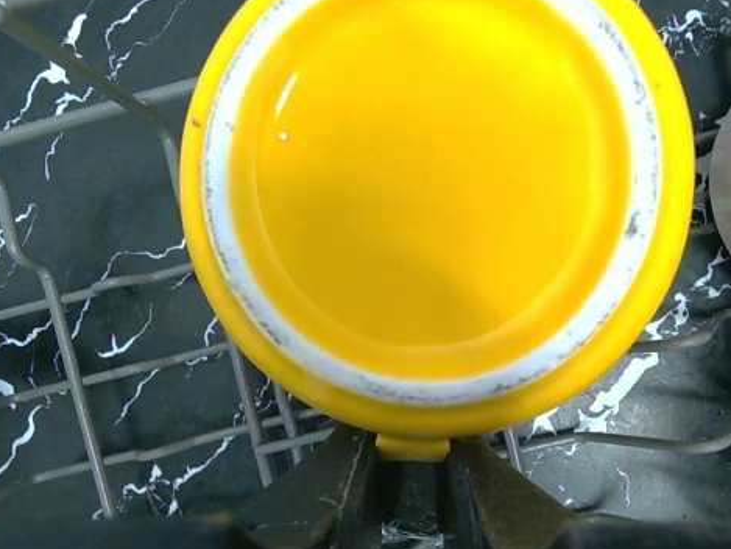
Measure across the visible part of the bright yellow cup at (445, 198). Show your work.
Actual span ≈ 8.5 cm
Edges: (181, 198), (689, 198)
Apparent span = 689 - 181 = 508 px
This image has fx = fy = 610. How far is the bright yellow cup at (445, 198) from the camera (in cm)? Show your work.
Distance from the camera = focal length × actual span / apparent span = 610 × 8.5 / 508 = 10.2 cm
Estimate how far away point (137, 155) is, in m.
0.22
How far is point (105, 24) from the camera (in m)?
0.22
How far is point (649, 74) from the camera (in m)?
0.10
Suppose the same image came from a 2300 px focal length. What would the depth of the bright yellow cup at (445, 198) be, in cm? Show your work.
Distance from the camera = focal length × actual span / apparent span = 2300 × 8.5 / 508 = 38.5 cm
